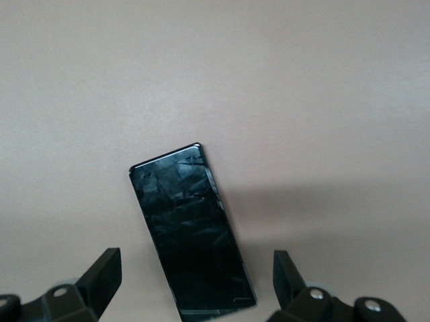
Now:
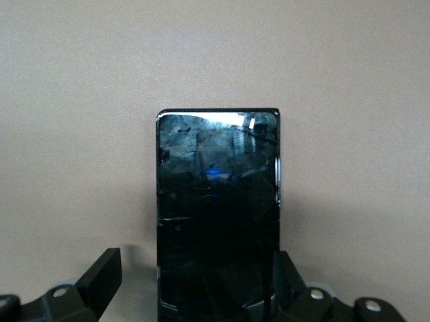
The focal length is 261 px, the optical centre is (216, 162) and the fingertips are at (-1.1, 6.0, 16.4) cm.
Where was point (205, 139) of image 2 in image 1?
[161, 176]
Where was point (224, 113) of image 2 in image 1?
[167, 156]
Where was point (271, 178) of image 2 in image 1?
[208, 186]
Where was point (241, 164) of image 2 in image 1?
[187, 183]
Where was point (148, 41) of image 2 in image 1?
[104, 114]
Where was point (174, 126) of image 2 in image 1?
[140, 174]
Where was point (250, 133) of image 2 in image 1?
[186, 163]
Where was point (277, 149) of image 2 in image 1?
[207, 167]
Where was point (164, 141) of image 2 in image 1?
[138, 186]
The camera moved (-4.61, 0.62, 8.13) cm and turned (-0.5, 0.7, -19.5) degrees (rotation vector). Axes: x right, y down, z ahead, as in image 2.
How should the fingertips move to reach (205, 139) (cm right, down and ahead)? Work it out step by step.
Same point in image 1: (161, 176)
Lens distortion: small
Without the rotation = (161, 176) rotated by (0.5, -0.7, 19.5) degrees = (157, 154)
Parallax in x = 157 − 205 = -48 px
Pixels from centre = 157 − 216 = -59 px
Depth = (focal length × move right − pixels from centre × move ahead) / parallax = (261 × (-4.61) − (-59) × 8.13) / (-48) = (-1203.21 − (-479.67)) / (-48) = -723.54 / (-48) = 15.1 cm
Right of the camera = (x − centre x) × depth / focal length = (205 − 216) × 15.1 / 261 = -0.6 cm
Down from the camera = (y − centre y) × depth / focal length = (139 − 162) × 15.1 / 261 = -1.3 cm
From the fingertips = (right, down, depth) − fingertips = (-0.6, -1.3, 15.1) − (-1.1, 6.0, 16.4) = (0.5, -7.3, -1.3) cm
Between the fingers? no
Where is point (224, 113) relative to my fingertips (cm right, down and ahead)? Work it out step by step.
Same point in image 1: (167, 156)
Lens distortion: small
Without the rotation = (167, 156) rotated by (0.5, -0.7, 19.5) degrees = (169, 137)
Parallax in x = 169 − 224 = -55 px
Pixels from centre = 169 − 216 = -47 px
Depth = (focal length × move right − pixels from centre × move ahead) / parallax = (261 × (-4.61) − (-47) × 8.13) / (-55) = (-1203.21 − (-382.11)) / (-55) = -821.1 / (-55) = 14.9 cm
Right of the camera = (x − centre x) × depth / focal length = (224 − 216) × 14.9 / 261 = 0.5 cm
Down from the camera = (y − centre y) × depth / focal length = (113 − 162) × 14.9 / 261 = -2.8 cm
From the fingertips = (right, down, depth) − fingertips = (0.5, -2.8, 14.9) − (-1.1, 6.0, 16.4) = (1.6, -8.8, -1.5) cm
Between the fingers? no
